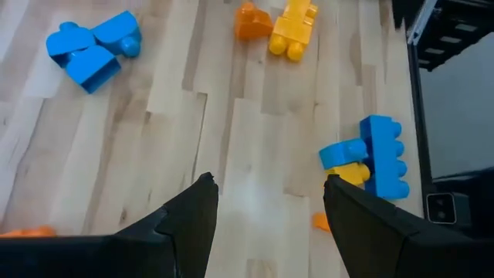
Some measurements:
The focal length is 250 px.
**Question:** Which way should the camera turn, right or left, for the blue block at column 117, row 33 to leave the frame before whatever is at the centre of the current view does? Format: JSON
**Answer:** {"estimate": "right"}

**Question:** With the least rotation, the arm should get the blue block at column 117, row 33 off the edge of the image. Should the camera yaw right or left? Format: JSON
**Answer:** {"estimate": "right"}

